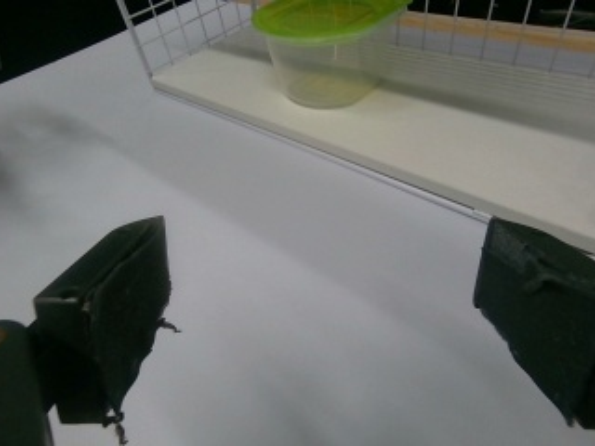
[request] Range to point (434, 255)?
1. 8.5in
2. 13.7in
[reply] 1
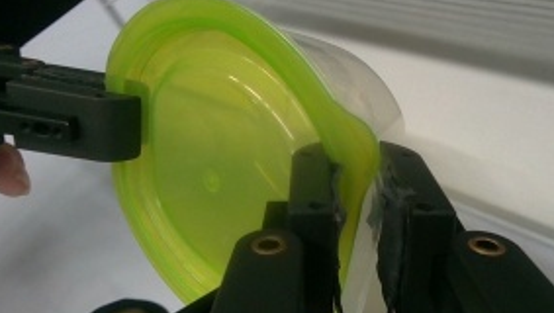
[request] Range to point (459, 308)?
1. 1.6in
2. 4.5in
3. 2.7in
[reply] 3
